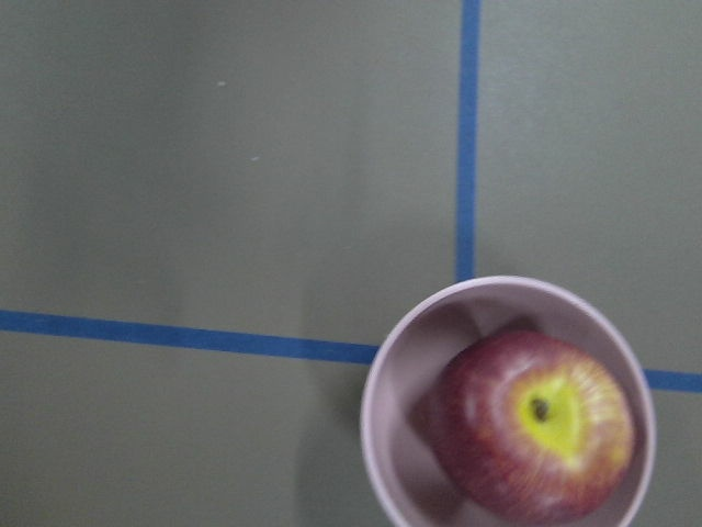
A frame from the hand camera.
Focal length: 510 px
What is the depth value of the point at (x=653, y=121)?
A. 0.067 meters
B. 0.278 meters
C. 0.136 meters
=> B
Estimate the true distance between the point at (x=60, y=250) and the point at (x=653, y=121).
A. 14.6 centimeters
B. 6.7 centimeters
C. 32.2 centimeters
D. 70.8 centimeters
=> C
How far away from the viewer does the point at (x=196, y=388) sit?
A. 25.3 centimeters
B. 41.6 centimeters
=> A
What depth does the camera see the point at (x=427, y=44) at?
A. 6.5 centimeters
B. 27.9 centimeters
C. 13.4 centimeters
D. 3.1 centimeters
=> B
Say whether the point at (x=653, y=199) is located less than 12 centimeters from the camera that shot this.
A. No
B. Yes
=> A
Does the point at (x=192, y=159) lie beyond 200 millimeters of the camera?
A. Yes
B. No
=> A
